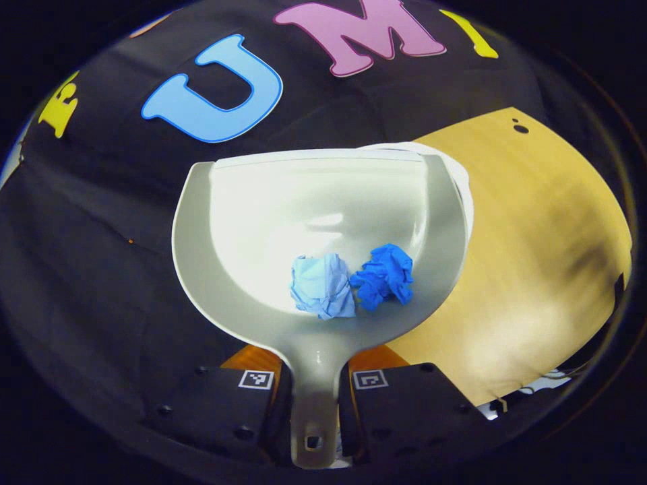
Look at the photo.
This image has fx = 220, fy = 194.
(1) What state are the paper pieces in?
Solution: They are crumpled into balls.
(2) Next, the distance between the dustpan located at (259, 269) and pixel (209, 375). Report lengths in centimetres. Just the number.
Solution: 8.6
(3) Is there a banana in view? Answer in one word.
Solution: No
(4) Depth reading at the dustpan located at (259, 269) in centimetres? Just the number.
Solution: 13.9
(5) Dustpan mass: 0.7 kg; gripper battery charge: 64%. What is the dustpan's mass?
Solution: The dustpan's mass is 0.7 kg.
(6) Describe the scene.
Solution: A gripper holds a pale dustpan carrying two crumpled blue pieces, one light and one darker. Below it is a black surface with colourful letter shapes, including a blue U and a pink M. A tan, board-like panel with a small hole lies to the right.
(7) Need depth of pixel (379, 302) from the camera. Report lengths in centimetres. Just the number.
Solution: 13.3
(8) Roughly how much farther back than pixel (209, 375) is pixel (272, 173) in centimetres? Just the number.
Solution: 7.1
